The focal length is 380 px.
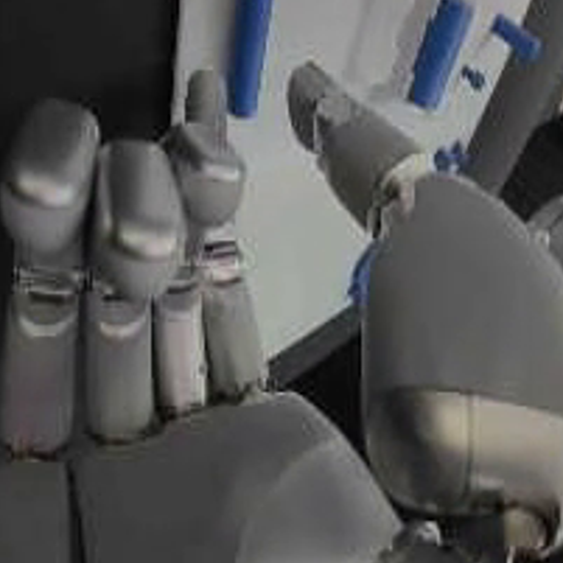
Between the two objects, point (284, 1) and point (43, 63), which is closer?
point (43, 63)

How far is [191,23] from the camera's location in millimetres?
125

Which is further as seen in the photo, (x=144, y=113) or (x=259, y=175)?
(x=259, y=175)

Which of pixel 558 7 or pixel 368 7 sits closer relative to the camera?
pixel 368 7

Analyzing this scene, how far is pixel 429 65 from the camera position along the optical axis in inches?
7.82

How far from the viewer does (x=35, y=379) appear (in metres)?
0.075

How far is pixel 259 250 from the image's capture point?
251 millimetres

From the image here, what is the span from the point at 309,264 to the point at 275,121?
141 mm

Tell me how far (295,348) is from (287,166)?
258mm

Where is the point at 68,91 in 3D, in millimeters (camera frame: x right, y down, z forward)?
(-80, -54, 119)

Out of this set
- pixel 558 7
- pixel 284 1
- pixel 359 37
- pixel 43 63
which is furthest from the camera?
pixel 558 7

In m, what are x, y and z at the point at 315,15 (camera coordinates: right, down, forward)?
(0.017, -0.100, 0.158)

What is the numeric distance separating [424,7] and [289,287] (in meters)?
0.201

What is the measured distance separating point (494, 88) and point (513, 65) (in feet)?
0.162

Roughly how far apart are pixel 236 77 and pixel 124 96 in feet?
0.152

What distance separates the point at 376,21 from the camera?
184 mm

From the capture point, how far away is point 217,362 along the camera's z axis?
0.112m

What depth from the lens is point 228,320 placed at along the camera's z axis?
11.4 cm

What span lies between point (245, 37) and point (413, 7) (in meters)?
0.129

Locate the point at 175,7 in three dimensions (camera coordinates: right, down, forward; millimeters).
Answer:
(-41, -82, 123)

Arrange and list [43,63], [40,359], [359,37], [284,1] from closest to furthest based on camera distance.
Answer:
[40,359] → [43,63] → [284,1] → [359,37]

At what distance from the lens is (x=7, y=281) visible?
153mm

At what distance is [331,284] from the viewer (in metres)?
0.379
